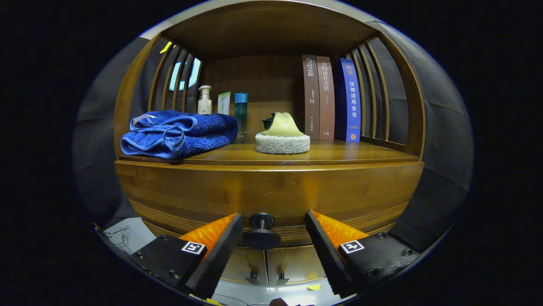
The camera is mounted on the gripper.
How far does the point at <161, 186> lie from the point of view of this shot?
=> The depth is 4.8 in.
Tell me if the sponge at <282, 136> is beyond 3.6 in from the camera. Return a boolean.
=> true
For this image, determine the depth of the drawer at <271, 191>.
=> It's roughly 4.9 in from the lens.
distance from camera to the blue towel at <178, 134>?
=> The blue towel at <178, 134> sits about 5.4 in away.
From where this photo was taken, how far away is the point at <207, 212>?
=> That's 5.2 in.
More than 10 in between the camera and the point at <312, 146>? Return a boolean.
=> false
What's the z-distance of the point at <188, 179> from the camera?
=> Estimated at 4.7 in.
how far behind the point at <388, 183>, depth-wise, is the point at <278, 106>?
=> Depth difference is 12.1 in.
